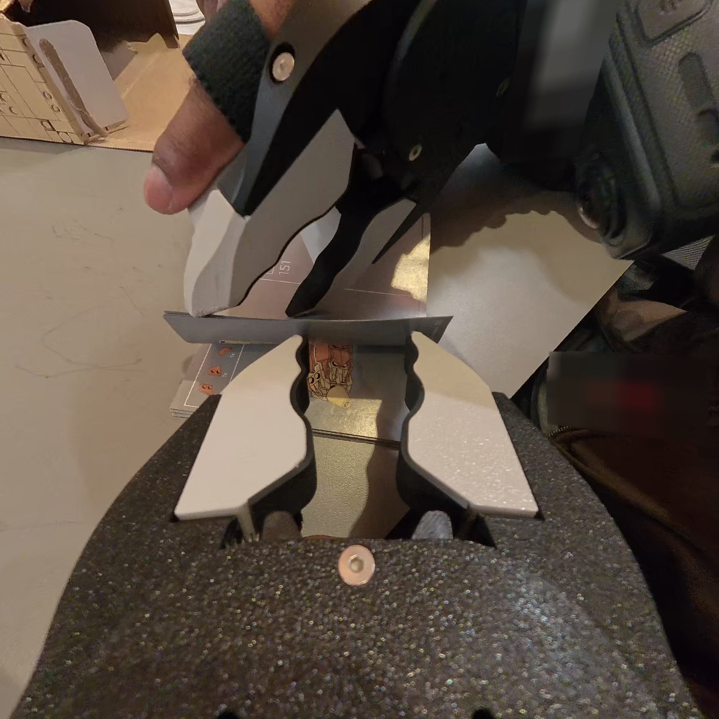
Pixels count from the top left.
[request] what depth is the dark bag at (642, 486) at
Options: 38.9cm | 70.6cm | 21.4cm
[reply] 21.4cm
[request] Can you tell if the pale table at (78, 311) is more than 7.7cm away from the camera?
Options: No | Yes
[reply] Yes
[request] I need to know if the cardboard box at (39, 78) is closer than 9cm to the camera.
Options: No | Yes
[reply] No
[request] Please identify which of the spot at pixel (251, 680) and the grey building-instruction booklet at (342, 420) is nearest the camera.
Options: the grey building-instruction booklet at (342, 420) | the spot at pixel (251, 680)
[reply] the spot at pixel (251, 680)
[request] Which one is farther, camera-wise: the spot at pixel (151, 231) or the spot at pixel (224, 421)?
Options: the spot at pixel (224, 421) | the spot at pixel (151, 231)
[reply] the spot at pixel (151, 231)
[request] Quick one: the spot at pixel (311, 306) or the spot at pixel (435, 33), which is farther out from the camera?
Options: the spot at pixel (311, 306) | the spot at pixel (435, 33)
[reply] the spot at pixel (311, 306)
